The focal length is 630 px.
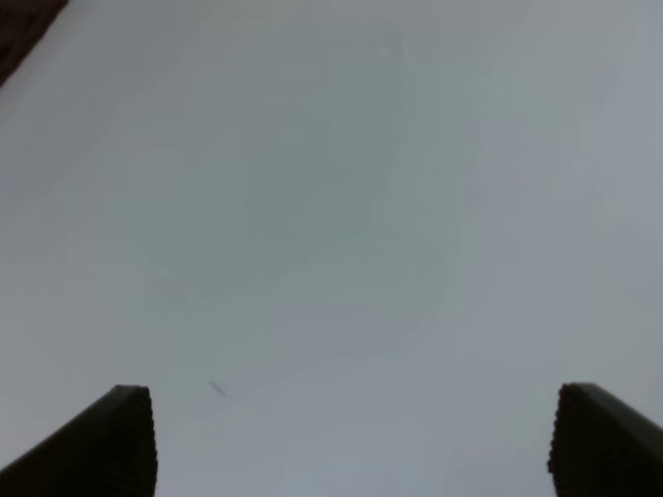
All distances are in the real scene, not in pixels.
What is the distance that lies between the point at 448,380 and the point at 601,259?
10.1cm

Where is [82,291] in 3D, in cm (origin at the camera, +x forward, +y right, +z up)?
(34.5, -13.6, -2.5)

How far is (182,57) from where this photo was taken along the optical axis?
319 millimetres

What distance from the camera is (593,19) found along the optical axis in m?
0.303

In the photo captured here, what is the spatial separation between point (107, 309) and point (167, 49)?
0.466 ft

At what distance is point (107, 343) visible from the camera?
0.350 metres

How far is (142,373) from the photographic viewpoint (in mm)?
352

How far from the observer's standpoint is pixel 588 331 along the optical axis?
1.083 ft

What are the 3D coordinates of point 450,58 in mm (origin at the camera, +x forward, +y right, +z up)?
(311, 58, 91)

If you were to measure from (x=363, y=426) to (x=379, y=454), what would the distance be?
0.061 feet

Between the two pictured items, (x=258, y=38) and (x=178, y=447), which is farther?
(x=178, y=447)

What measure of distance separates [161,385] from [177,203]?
4.06 inches

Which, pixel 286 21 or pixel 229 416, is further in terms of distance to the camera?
pixel 229 416

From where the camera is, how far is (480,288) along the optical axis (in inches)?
13.00

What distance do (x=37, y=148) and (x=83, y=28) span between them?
66 mm

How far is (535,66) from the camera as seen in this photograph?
309 mm

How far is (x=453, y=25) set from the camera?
0.308 meters

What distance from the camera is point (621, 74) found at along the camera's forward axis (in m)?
0.306

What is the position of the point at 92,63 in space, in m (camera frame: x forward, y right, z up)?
(0.323, -0.121, 0.092)

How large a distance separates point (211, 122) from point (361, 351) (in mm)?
144
